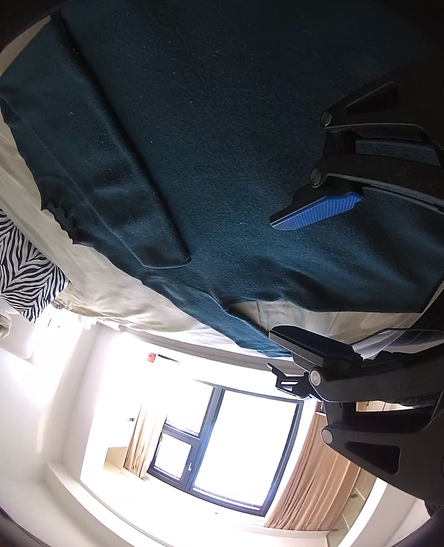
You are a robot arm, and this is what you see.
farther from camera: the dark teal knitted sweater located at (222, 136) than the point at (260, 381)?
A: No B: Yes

A

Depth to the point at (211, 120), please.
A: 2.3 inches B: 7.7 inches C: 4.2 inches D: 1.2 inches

C

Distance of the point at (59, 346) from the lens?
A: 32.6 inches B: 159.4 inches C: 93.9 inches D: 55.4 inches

D

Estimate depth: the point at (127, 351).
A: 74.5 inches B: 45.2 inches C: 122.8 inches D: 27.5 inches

A

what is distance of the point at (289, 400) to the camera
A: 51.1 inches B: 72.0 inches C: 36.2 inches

B

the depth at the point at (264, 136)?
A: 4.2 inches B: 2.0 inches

A

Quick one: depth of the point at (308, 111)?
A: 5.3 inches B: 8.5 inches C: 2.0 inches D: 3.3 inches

D

